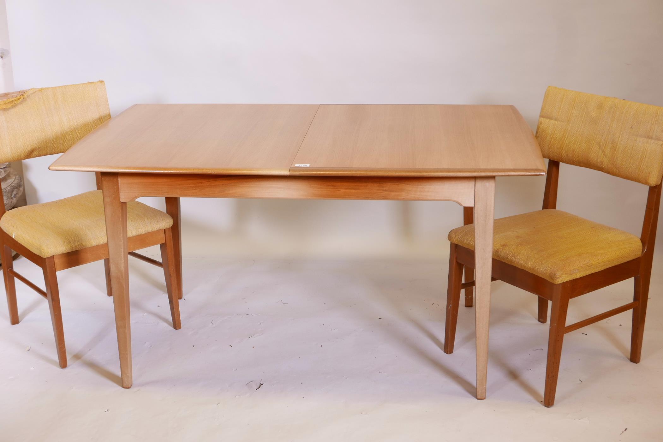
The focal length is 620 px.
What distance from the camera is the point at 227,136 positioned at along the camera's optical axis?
2143 millimetres

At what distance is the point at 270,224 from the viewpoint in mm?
3404

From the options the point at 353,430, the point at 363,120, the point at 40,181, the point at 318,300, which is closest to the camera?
the point at 353,430

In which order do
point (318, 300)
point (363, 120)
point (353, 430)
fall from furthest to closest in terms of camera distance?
point (318, 300) → point (363, 120) → point (353, 430)

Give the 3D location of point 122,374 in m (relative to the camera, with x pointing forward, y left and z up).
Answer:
(2.16, 0.73, -0.54)

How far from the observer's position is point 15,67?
3297mm

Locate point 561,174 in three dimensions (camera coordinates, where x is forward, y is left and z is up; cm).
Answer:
(323, -120, 25)

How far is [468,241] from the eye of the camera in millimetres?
2158

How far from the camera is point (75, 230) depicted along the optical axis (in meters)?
2.25

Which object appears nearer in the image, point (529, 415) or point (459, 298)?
point (529, 415)

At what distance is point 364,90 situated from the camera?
10.4 feet

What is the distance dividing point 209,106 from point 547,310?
1669 mm

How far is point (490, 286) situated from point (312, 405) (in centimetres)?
72

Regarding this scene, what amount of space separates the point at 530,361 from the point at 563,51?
157 cm

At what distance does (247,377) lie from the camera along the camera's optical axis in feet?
7.36

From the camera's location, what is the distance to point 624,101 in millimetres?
2166

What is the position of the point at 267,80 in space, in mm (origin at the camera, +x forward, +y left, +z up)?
(3193, 329, 724)

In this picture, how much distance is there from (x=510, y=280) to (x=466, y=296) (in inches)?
25.0

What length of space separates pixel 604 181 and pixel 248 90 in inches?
75.2

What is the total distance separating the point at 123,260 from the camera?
6.72 ft

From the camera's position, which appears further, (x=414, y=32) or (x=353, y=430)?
(x=414, y=32)

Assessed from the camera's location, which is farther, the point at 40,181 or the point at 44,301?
the point at 40,181

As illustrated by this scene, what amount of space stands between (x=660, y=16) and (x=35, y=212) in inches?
115
